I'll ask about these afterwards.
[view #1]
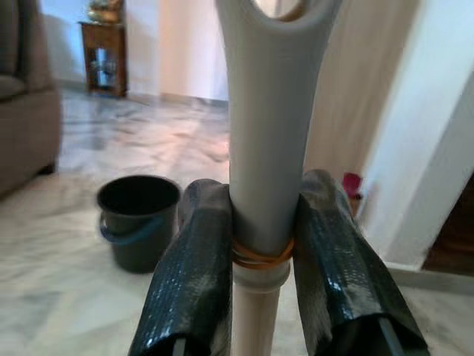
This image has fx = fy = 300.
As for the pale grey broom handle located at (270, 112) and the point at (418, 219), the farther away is the point at (418, 219).
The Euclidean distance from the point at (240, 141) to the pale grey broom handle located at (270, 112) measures 1.1 centimetres.
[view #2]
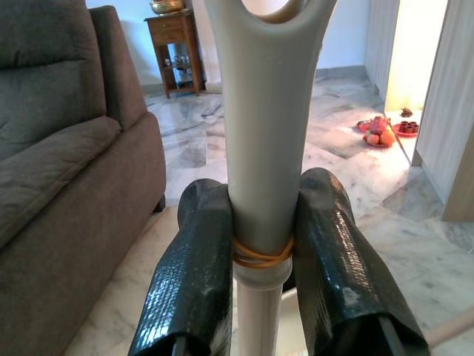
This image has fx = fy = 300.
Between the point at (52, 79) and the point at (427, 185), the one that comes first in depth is the point at (52, 79).
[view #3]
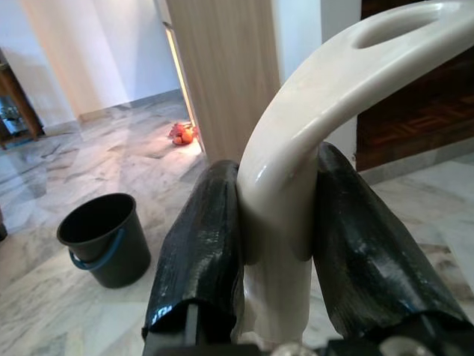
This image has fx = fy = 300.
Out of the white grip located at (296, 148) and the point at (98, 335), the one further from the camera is the point at (98, 335).
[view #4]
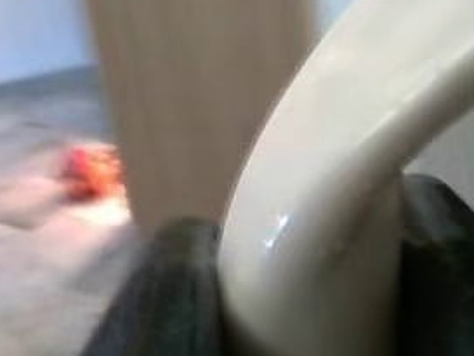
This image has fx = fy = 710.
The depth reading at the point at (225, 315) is 7.1 centimetres.
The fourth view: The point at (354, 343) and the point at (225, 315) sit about 1.3 centimetres from each other.
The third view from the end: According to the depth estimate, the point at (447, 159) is 106.8 centimetres from the camera.
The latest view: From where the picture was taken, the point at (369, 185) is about 6.1 centimetres away.
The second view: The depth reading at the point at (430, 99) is 123.9 centimetres.
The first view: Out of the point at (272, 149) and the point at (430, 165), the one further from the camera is the point at (430, 165).
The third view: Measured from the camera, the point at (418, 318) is 7.6 centimetres away.
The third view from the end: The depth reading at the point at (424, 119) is 128.9 centimetres.
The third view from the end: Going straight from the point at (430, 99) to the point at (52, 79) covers 138.1 centimetres.
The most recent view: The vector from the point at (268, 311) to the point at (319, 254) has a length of 0.8 centimetres.
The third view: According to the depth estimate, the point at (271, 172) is 6.4 centimetres from the camera.
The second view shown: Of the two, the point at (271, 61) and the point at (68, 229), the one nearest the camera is the point at (271, 61).
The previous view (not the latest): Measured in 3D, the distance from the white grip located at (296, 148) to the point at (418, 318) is 5.5 centimetres.
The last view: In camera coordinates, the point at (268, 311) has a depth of 6.7 centimetres.
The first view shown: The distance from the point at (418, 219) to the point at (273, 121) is 110.2 centimetres.
